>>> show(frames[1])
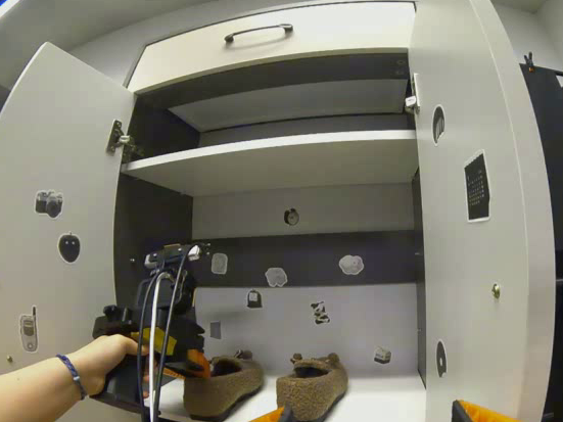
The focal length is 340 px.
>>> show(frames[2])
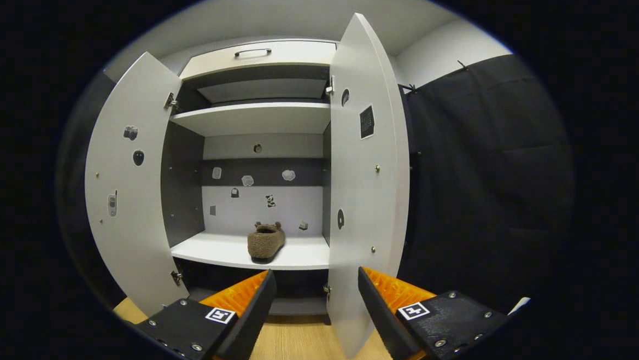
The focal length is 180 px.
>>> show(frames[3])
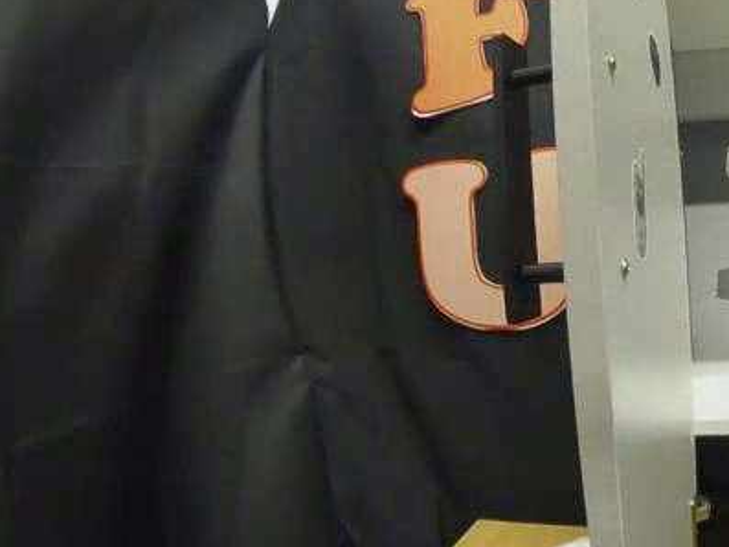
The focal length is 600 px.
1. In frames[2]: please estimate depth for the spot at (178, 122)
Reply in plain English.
Maybe 41.5 cm.
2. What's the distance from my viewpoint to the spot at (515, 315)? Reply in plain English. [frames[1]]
I'd say 11.7 cm.
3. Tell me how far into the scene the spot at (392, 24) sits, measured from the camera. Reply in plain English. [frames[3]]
Maybe 107.4 cm.
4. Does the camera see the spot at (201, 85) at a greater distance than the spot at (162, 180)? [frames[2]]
yep
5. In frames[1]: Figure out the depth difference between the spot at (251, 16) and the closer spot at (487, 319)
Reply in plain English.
The spot at (251, 16) sits 37.8 cm further back.
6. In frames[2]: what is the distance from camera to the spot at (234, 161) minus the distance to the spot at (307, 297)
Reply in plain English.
20.8 cm farther.
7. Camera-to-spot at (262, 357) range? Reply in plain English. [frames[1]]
Somewhere near 71.2 cm.
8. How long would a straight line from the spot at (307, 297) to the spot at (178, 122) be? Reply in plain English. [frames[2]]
Around 81.5 cm.
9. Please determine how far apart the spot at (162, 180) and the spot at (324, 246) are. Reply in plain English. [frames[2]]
Best guess: 58.6 cm.
